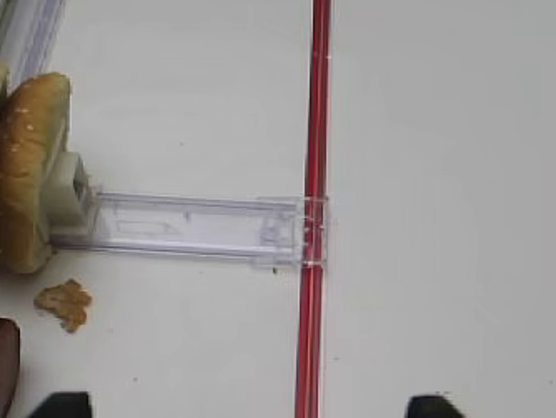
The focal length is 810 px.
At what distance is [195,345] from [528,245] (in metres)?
0.169

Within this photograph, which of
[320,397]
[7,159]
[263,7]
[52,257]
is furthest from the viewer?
[263,7]

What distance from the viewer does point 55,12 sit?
0.488 meters

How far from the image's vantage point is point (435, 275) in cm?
38.8

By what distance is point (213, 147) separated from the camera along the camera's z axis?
0.431 metres

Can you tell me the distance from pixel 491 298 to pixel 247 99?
0.560 ft

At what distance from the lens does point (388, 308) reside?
14.83 inches

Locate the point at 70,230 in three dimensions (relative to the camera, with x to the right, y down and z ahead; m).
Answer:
(-0.099, 0.010, 0.386)

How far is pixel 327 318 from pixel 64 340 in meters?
0.120

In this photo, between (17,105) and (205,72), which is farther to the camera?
(205,72)

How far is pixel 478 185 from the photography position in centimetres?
42.0

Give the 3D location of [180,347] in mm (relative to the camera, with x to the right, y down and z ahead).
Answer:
(-44, 62, 362)

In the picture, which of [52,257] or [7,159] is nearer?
[7,159]

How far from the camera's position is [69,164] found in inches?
14.37

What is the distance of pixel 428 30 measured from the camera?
1.601 feet

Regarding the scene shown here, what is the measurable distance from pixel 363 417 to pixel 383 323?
0.046 meters

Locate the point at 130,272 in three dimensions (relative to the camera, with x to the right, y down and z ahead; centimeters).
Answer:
(-7.0, 3.0, 38.4)

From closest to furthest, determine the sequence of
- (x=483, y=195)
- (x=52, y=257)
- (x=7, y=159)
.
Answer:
(x=7, y=159)
(x=52, y=257)
(x=483, y=195)

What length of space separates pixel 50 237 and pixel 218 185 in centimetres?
8.8

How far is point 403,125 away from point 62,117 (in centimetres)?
18.5

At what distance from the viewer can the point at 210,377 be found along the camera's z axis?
353 millimetres

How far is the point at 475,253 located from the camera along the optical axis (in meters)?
0.396

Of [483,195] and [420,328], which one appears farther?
[483,195]
